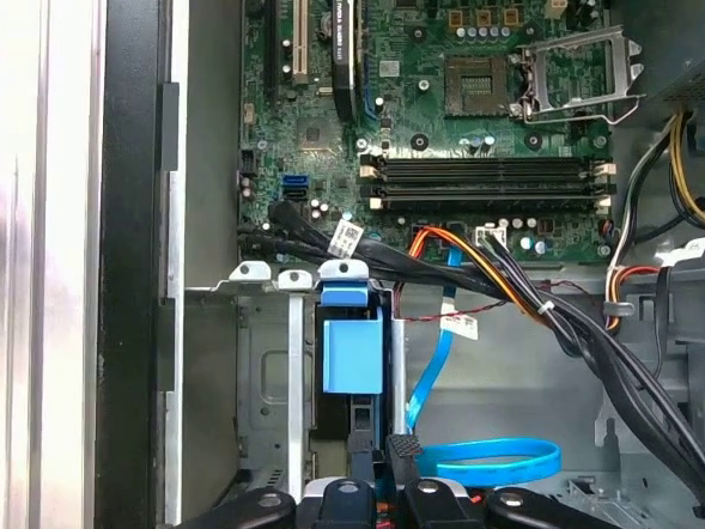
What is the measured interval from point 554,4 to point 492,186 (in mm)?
128

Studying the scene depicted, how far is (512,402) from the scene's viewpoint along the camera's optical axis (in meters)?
0.320

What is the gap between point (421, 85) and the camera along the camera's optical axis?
31.9cm

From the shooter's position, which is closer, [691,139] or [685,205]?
[685,205]

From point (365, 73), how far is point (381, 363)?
206mm

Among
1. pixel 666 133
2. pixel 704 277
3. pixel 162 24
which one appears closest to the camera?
pixel 162 24

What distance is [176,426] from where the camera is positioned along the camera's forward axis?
0.160m

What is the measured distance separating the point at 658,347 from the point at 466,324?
0.094 meters

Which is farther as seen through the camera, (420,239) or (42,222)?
(42,222)

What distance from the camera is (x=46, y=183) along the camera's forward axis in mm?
345

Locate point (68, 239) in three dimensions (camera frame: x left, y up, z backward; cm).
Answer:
(20.6, 1.8, -34.1)

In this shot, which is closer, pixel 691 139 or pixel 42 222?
pixel 691 139

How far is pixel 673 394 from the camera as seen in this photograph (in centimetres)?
30.5

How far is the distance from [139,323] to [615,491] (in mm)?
309

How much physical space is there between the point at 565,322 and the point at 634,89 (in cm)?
15.7

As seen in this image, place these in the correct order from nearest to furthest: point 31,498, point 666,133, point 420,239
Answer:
point 420,239
point 666,133
point 31,498

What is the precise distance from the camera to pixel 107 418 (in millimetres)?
154

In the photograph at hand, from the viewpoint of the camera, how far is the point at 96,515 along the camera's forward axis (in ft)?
0.497

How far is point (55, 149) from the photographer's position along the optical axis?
1.136 ft

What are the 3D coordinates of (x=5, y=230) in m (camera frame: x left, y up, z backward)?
(0.254, 0.025, -0.343)

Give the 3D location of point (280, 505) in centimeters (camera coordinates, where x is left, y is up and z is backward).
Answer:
(1.6, -5.3, -10.3)

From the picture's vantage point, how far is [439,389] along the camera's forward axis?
12.71 inches

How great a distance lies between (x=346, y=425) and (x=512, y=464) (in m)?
0.064
